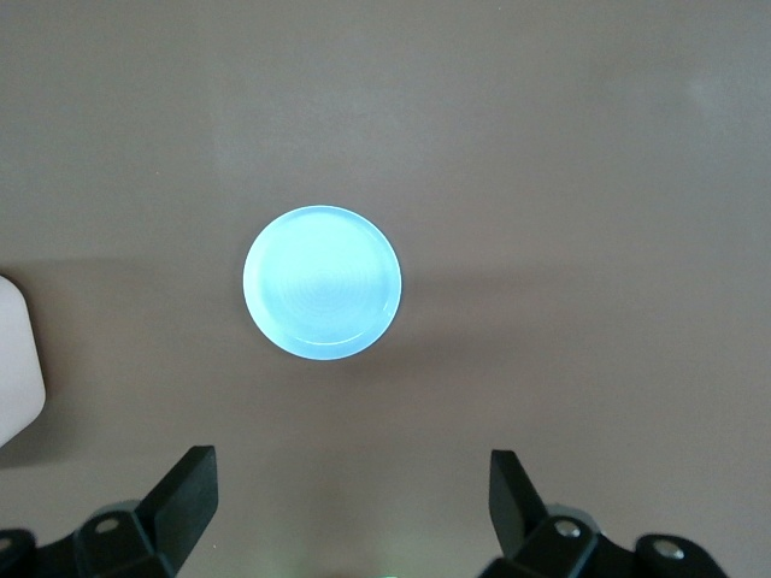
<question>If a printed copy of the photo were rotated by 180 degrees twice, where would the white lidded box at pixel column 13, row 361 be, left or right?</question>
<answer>Left</answer>
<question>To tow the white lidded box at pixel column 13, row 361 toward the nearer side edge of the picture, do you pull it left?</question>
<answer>Yes</answer>
